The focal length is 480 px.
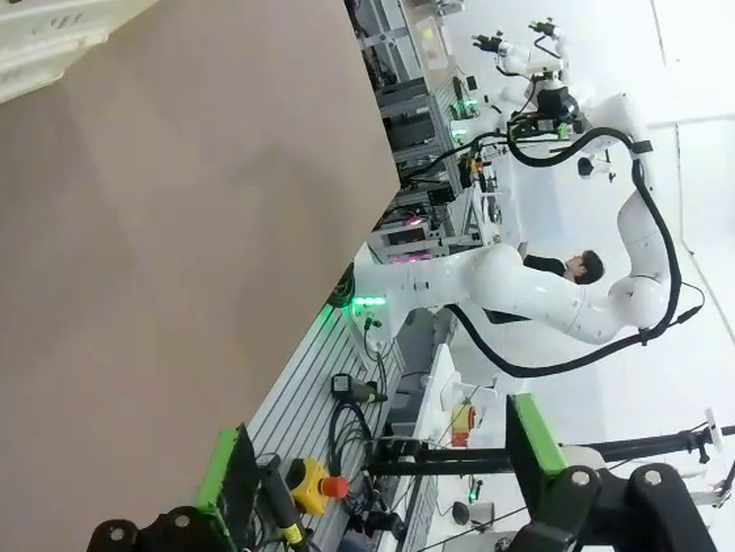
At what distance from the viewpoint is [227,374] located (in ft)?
1.649

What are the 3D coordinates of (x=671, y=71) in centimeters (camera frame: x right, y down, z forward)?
(252.4, -169.0, 312.0)

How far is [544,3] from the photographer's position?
10.476 feet

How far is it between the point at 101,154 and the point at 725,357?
353.6 centimetres

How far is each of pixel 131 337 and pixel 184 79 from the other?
11.70 inches

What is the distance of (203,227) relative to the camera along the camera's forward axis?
19.69 inches

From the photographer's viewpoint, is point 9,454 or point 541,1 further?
point 541,1

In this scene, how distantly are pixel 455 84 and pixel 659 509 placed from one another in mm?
2766

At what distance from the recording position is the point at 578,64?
336.4 centimetres

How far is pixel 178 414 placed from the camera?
41.7 centimetres

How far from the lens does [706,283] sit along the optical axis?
10.504 feet

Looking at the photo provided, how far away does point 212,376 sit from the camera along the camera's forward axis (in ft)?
1.570

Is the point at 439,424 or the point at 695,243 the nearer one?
the point at 439,424

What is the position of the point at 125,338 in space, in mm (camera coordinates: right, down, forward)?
(-208, 54, 370)

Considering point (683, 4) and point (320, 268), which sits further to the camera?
point (683, 4)

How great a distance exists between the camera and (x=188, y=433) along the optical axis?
422 millimetres

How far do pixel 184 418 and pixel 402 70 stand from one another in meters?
2.981
